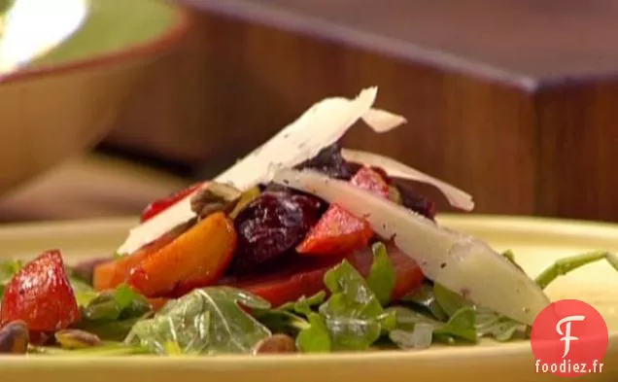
[request] The roasted beet at [273, 226] is how far from the camera?
[A] 61.9 cm
[B] 36.2 cm
[reply] [A]
[request] how far between the shaved pecorino cheese at [277, 155] and the roasted beet at [273, 226]
[A] 2.1 cm
[B] 3.8 cm
[reply] [B]
[request] I want to know how far point [617, 68] is from the camera.
[A] 187.4 cm
[B] 86.8 cm
[reply] [B]
